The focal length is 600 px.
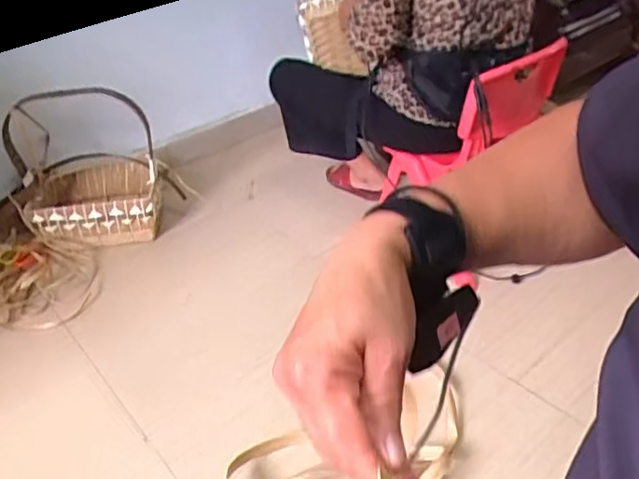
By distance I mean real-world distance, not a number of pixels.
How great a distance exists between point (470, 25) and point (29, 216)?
1100 mm

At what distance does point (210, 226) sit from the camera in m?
1.620

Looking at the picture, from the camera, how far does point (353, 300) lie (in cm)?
30.4

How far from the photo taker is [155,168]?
5.175 feet

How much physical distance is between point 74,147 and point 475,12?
1096 millimetres

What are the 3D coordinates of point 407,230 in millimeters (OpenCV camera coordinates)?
(50, -5, 340)

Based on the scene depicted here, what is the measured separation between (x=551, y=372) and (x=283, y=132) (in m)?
0.974

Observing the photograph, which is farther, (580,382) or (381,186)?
(381,186)

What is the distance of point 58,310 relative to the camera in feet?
4.458

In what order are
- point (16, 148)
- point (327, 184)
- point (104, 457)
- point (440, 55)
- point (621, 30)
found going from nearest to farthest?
1. point (104, 457)
2. point (440, 55)
3. point (16, 148)
4. point (327, 184)
5. point (621, 30)

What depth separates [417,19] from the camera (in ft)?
3.463

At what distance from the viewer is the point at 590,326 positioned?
1166 mm

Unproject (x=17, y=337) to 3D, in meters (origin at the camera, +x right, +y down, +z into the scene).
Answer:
(-0.654, 0.213, 1.292)

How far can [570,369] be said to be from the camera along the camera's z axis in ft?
3.637

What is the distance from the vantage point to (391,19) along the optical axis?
1028 millimetres

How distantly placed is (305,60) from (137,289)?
2.284 ft

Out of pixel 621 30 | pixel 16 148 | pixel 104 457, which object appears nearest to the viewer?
pixel 104 457

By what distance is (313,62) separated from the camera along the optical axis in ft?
4.761

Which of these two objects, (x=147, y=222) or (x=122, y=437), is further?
(x=147, y=222)

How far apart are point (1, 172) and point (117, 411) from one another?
70.7 cm

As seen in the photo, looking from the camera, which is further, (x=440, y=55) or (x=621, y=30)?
(x=621, y=30)

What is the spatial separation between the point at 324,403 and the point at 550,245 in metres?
0.199

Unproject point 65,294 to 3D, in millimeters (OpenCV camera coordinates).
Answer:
(-596, 128, 1404)
